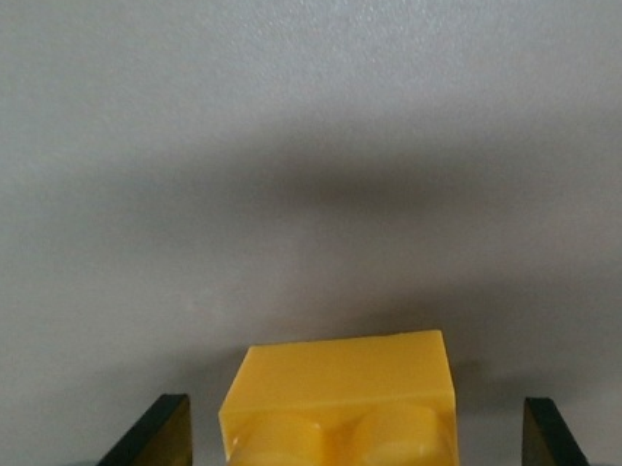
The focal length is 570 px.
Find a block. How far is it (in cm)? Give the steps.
Location: (340, 420)
Opposite edges: (225, 445), (455, 430)
Size in the image = √((455 - 225)² + (445 - 430)²) = 230 px
Physical size ≈ 6.2 cm
Depth = focal length × physical size / size in the image = 570 × 6.2 / 230 = 15.4 cm
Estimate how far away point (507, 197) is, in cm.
17.5
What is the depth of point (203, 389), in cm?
18.4
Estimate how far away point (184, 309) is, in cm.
17.8
